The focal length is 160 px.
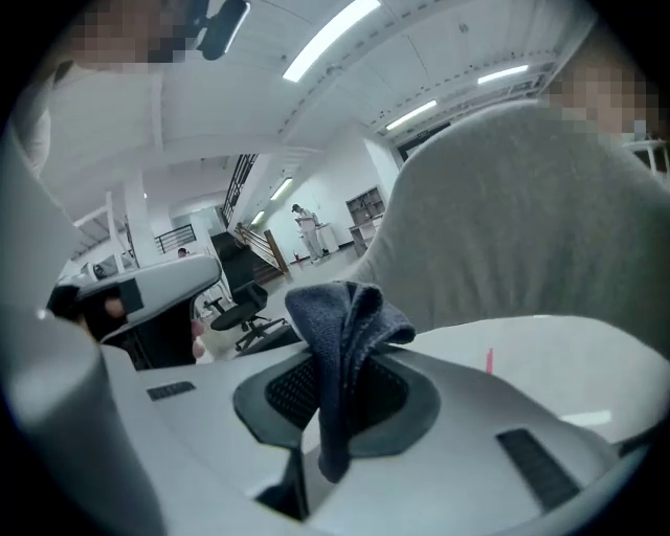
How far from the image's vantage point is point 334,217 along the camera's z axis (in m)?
4.15

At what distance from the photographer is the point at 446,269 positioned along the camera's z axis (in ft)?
0.61

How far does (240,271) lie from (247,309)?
0.50 metres

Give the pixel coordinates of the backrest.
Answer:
(514, 219)

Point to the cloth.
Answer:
[340,319]

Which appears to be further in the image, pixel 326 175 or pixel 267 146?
pixel 326 175

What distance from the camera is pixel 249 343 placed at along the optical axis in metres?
1.32

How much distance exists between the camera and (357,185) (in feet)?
10.95

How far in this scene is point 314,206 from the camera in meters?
4.43

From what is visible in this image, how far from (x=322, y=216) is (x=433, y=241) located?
4431mm

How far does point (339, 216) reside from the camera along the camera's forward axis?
13.184 feet

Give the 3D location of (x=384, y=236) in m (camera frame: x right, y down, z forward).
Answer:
(0.066, -0.039, 0.222)

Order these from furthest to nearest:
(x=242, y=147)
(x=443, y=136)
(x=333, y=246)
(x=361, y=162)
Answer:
1. (x=333, y=246)
2. (x=361, y=162)
3. (x=242, y=147)
4. (x=443, y=136)

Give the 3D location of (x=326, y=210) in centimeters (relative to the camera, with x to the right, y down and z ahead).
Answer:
(-36.2, -144.3, 423.1)

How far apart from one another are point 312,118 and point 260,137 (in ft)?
3.39

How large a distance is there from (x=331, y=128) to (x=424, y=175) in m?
3.89

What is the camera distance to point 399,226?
0.21 meters

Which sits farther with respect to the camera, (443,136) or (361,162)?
(361,162)

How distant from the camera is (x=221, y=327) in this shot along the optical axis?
1107mm
